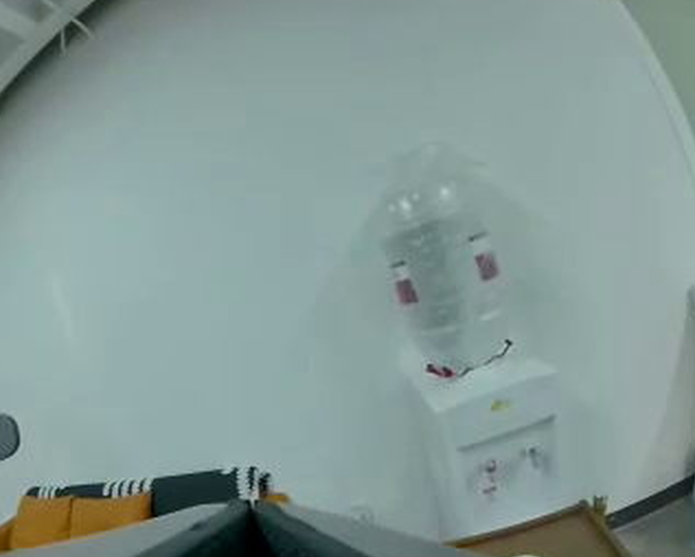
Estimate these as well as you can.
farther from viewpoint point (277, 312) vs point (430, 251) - Point (277, 312)
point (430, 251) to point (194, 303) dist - 77.5 centimeters
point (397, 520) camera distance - 98.9 centimeters
